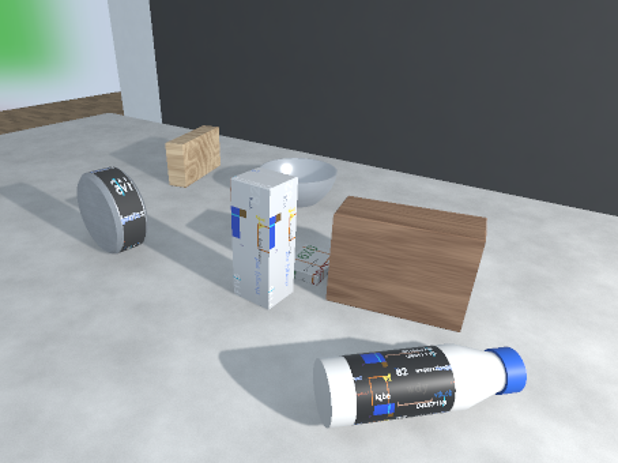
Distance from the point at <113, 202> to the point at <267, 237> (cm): 16.4
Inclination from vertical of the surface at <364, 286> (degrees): 0
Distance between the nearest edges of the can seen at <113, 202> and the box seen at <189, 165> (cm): 15.3
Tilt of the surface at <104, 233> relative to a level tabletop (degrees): 90
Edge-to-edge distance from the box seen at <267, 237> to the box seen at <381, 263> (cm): 3.1
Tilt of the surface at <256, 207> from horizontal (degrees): 90
